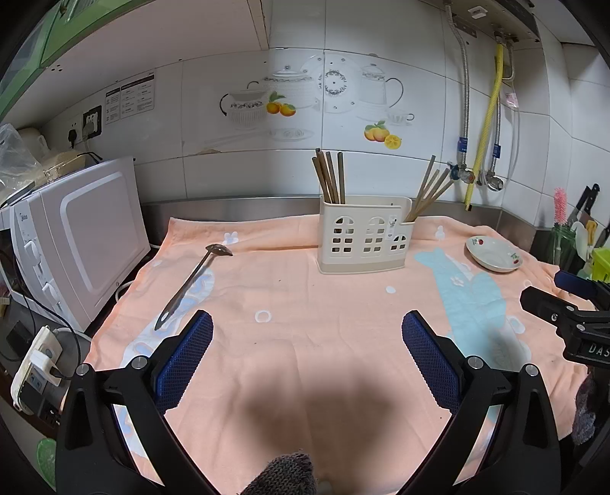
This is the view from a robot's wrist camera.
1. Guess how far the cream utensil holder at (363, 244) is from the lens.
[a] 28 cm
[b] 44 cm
[b]
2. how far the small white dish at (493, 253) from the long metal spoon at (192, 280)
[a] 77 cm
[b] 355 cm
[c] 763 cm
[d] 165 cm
[a]
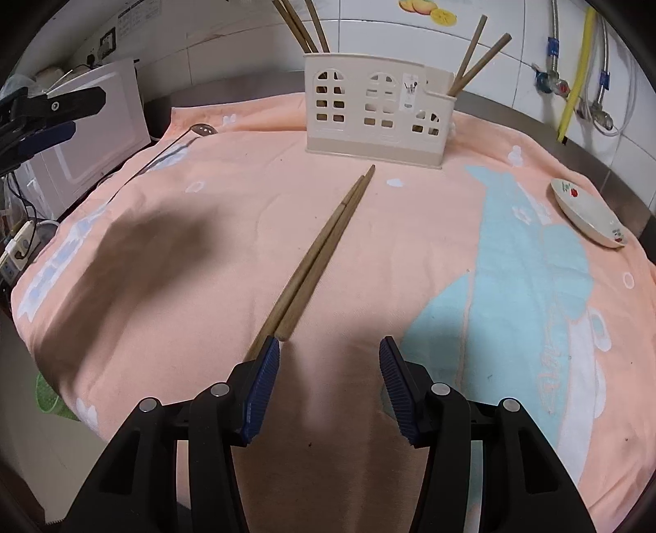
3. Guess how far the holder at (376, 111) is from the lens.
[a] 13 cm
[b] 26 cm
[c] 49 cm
[b]
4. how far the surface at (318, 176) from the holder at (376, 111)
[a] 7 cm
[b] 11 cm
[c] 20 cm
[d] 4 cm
[b]
